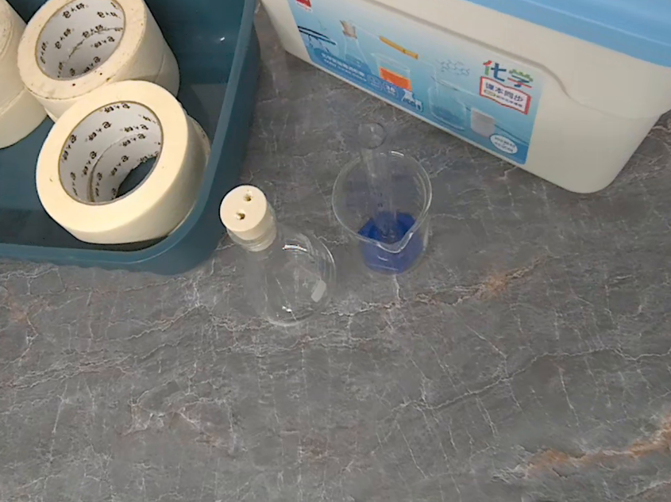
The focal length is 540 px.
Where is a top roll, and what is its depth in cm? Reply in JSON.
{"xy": [93, 38], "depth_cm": 46.1}
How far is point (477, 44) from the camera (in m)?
0.286
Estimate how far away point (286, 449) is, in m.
0.345
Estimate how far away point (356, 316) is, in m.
0.367
